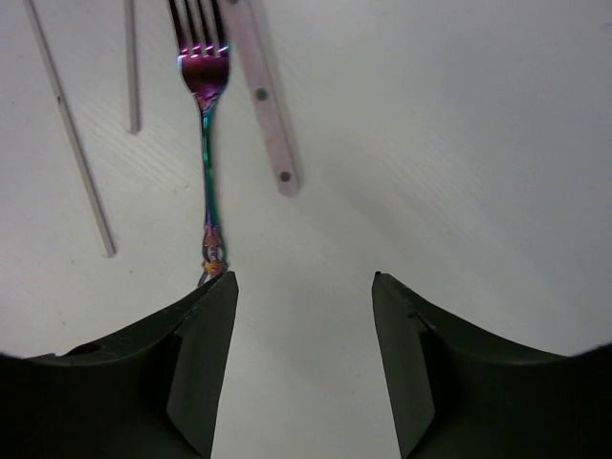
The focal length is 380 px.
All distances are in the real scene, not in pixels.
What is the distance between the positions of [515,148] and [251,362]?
0.22 meters

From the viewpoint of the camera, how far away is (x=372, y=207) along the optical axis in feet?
0.74

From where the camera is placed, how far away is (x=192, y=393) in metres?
0.09

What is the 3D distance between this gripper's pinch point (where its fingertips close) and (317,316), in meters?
0.12

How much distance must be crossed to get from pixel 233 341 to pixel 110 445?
0.706ft

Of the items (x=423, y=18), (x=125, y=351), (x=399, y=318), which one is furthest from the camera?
(x=423, y=18)

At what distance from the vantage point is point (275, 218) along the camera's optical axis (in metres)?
0.23

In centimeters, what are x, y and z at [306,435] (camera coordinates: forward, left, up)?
(30.5, -0.3, -16.9)

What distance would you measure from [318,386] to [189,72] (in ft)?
0.76

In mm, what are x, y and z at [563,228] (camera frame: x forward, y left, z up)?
(225, -158, 0)

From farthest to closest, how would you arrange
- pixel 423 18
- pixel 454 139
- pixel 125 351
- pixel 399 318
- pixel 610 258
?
pixel 610 258
pixel 454 139
pixel 423 18
pixel 399 318
pixel 125 351

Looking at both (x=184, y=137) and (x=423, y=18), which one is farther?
(x=184, y=137)

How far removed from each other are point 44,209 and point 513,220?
291 mm

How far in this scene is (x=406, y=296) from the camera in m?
0.11

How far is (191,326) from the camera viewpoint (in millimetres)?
92

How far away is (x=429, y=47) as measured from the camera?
0.625 feet

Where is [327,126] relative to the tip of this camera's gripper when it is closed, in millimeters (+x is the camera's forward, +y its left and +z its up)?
(59, -14, 77)

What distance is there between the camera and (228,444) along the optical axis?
0.31m

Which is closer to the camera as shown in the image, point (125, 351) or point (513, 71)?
point (125, 351)

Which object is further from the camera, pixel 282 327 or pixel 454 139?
pixel 282 327

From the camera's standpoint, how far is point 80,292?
10.22 inches

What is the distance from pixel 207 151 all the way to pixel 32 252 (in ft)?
0.47

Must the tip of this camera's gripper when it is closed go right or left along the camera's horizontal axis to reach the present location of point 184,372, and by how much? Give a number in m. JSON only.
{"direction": "left", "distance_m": 0.028}

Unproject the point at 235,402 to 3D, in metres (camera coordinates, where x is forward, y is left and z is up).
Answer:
(0.293, 0.052, -0.136)

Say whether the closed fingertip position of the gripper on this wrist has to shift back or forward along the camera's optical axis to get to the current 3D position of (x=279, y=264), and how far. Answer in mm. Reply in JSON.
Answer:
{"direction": "forward", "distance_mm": 94}

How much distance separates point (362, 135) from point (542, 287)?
155 mm

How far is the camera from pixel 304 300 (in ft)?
0.83
